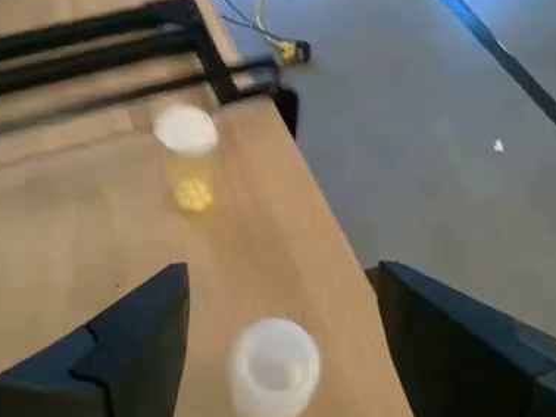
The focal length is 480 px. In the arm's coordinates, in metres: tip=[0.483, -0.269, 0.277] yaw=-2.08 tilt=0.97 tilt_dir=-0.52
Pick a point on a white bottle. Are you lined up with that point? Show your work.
White bottle: pixel (272, 367)
Going straight down, the gripper lands at: (272, 368)
Gap right in the picture: about 0.001 m
Gap up in the picture: about 0.000 m
Picture right, in the arm's axes = (cos(yaw), sin(yaw)) = (cos(-2.08), sin(-2.08)) = (-0.487, -0.873)
Picture up, in the arm's axes = (-sin(yaw), cos(yaw)) = (0.873, -0.487)
Move = gap right * picture right + gap up * picture up = 0.001 * (-0.487, -0.873) + 0.000 * (0.873, -0.487) = (0.000, -0.001) m
Target = tip + move = (0.483, -0.269) + (0.000, -0.001) = (0.483, -0.270) m
Length of the move = sqrt(0.000^2 + (-0.001)^2) = 0.001 m
Lined up (within 0.02 m)? 0.001 < 0.02, so yes
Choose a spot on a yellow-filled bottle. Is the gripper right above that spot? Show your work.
Yellow-filled bottle: pixel (189, 155)
Going straight down, the gripper lands at: (272, 368)
Gap right in the picture: about -0.035 m
Gap up in the picture: about 0.095 m
Picture right, in the arm's axes = (cos(yaw), sin(yaw)) = (cos(-2.08), sin(-2.08)) = (-0.487, -0.873)
Picture up, in the arm's axes = (-sin(yaw), cos(yaw)) = (0.873, -0.487)
Move = gap right * picture right + gap up * picture up = -0.035 * (-0.487, -0.873) + 0.095 * (0.873, -0.487) = (0.100, -0.016) m
Target = tip + move = (0.483, -0.269) + (0.100, -0.016) = (0.583, -0.285) m
Length of the move = sqrt(0.100^2 + (-0.016)^2) = 0.101 m
Lined up (within 0.02 m)? 0.101 >= 0.02, so no
